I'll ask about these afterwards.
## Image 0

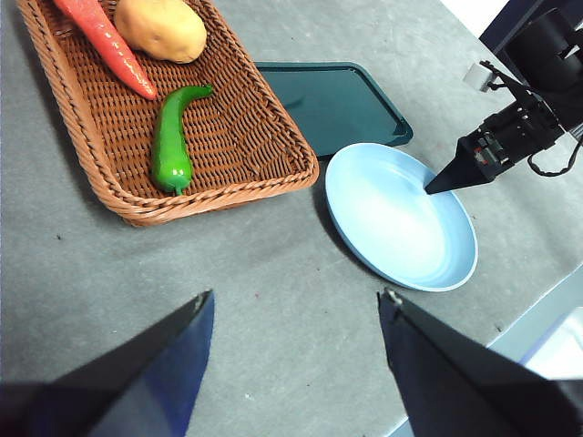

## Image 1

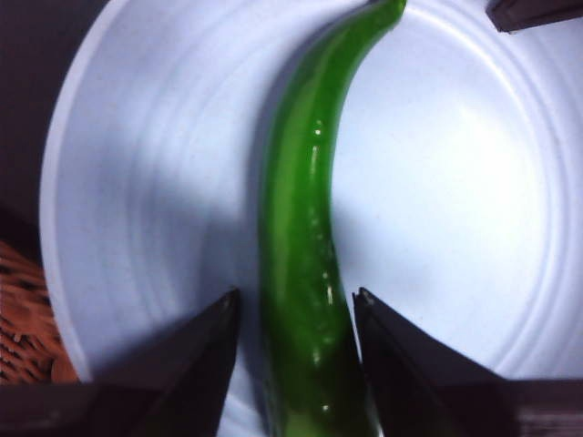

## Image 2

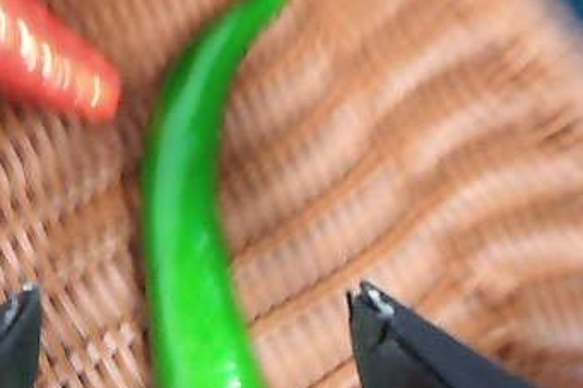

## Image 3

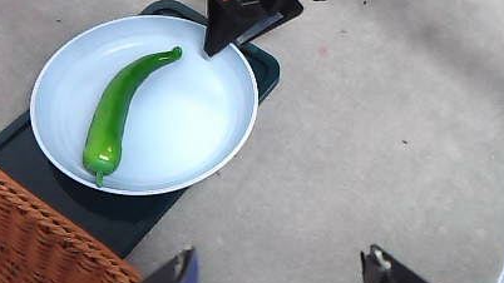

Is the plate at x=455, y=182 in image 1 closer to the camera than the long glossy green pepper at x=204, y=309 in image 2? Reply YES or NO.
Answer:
YES
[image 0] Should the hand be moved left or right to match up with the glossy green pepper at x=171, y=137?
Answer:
Left
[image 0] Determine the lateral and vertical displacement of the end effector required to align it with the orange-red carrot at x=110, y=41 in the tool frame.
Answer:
Left by 170 mm, then up by 91 mm
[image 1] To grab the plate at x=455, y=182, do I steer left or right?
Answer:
Right
